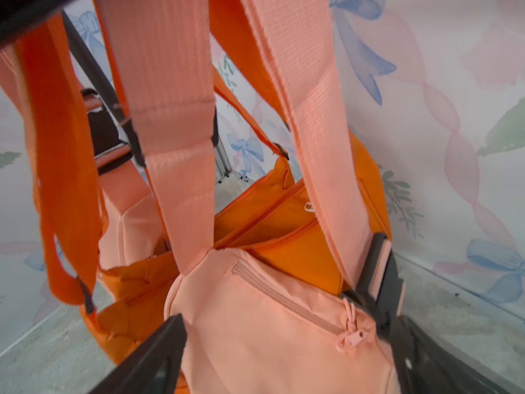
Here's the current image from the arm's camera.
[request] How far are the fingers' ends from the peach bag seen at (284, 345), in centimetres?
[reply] About 20.4 centimetres.
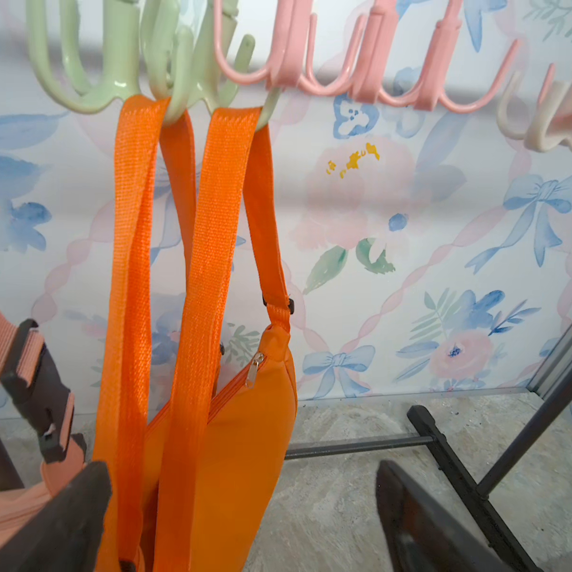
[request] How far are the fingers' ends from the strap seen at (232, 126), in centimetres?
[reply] About 13.5 centimetres.
